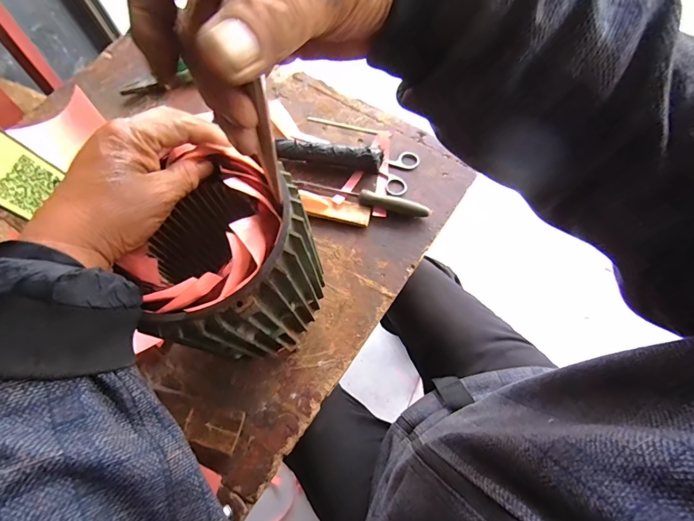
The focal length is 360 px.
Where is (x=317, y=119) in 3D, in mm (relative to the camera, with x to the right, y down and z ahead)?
(-51, -244, 627)

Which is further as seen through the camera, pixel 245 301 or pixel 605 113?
pixel 245 301

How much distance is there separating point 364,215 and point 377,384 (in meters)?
0.635

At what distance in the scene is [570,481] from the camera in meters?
0.184

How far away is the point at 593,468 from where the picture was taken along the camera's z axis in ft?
0.587

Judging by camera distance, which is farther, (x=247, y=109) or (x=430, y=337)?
(x=430, y=337)

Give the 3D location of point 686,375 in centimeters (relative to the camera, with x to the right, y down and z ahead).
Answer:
(18.8, 6.4, 20.1)

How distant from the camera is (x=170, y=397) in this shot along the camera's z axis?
45.4cm

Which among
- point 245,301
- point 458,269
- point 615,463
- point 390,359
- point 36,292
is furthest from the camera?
point 390,359

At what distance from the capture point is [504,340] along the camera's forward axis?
1.788 ft

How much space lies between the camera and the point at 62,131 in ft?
1.747

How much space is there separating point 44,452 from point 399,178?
1.646ft

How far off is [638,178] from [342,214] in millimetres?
378

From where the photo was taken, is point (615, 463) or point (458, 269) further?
point (458, 269)

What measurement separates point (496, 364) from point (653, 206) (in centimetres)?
36.0

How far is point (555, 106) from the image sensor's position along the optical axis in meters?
0.193

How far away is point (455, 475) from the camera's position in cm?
23.9

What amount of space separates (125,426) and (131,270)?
11.8cm

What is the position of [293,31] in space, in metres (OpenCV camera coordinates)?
(-0.020, -0.087, 0.138)

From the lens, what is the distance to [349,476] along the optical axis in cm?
51.2

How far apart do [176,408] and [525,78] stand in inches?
19.11

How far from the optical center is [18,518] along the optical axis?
0.560 ft

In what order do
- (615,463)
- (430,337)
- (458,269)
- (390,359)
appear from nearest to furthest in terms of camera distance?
1. (615,463)
2. (430,337)
3. (458,269)
4. (390,359)
